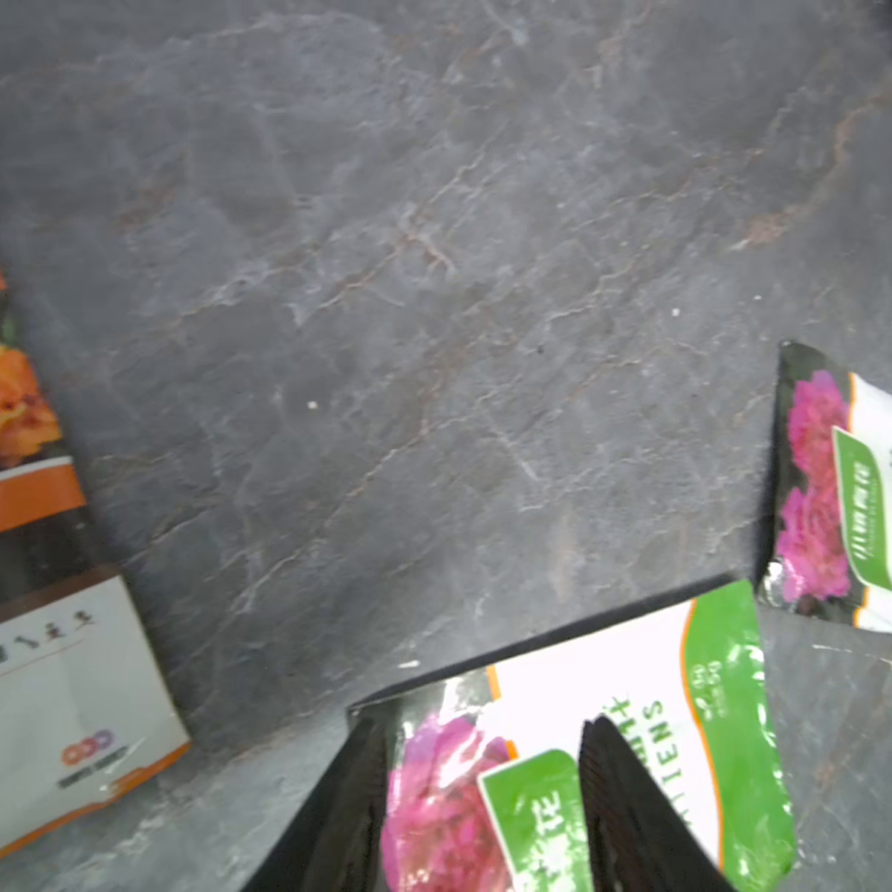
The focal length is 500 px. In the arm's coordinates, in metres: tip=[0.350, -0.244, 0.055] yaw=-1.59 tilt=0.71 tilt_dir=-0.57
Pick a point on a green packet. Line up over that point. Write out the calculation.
Green packet: at (484, 825)
Where the gripper would land: (410, 665)
Offset right in the picture ~ 0.021 m
Offset up in the picture ~ -0.043 m
Picture right, in the arm's axes = (cos(yaw), sin(yaw)) = (cos(-1.59), sin(-1.59)) = (-0.019, -1.000)
Picture up, in the arm's axes = (-sin(yaw), cos(yaw)) = (1.000, -0.019)
Move = offset right * picture right + offset up * picture up = 0.021 * (-0.019, -1.000) + (-0.043) * (1.000, -0.019) = (-0.043, -0.020) m
Goal = tip + move = (0.350, -0.244) + (-0.043, -0.020) = (0.307, -0.264) m
Distance to move = sqrt((-0.043)**2 + (-0.020)**2) = 0.047 m
Lined up before moving (within 0.02 m)? 0.047 >= 0.02, so no
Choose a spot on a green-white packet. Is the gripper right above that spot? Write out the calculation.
Green-white packet: at (876, 472)
Where the gripper would land: (410, 665)
Offset right in the picture ~ 0.209 m
Offset up in the picture ~ 0.055 m
Picture right, in the arm's axes = (cos(yaw), sin(yaw)) = (cos(-1.59), sin(-1.59)) = (-0.019, -1.000)
Picture up, in the arm's axes = (-sin(yaw), cos(yaw)) = (1.000, -0.019)
Move = offset right * picture right + offset up * picture up = 0.209 * (-0.019, -1.000) + 0.055 * (1.000, -0.019) = (0.051, -0.210) m
Goal = tip + move = (0.350, -0.244) + (0.051, -0.210) = (0.401, -0.454) m
Distance to move = sqrt(0.051**2 + (-0.210)**2) = 0.216 m
Lined up (within 0.02 m)? 0.216 >= 0.02, so no
